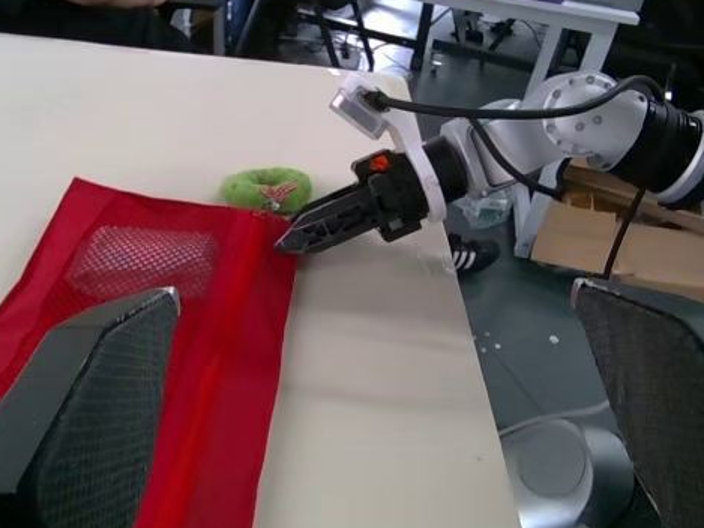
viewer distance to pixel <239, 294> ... 36.2 centimeters.
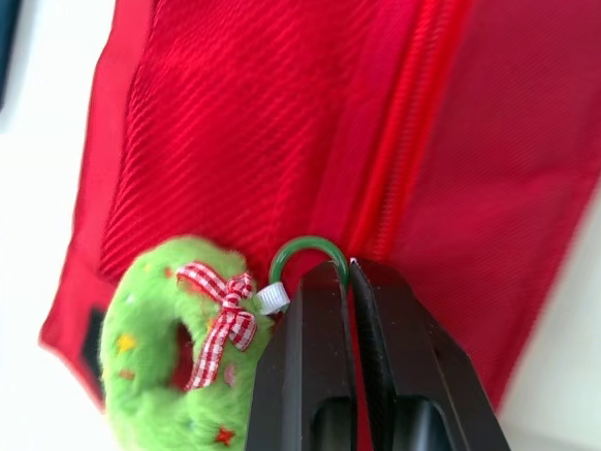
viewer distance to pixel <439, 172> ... 9.3 centimeters.
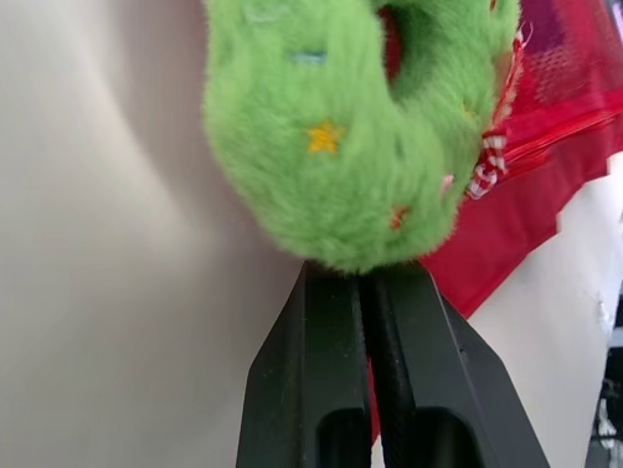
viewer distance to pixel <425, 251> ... 7.6 centimeters.
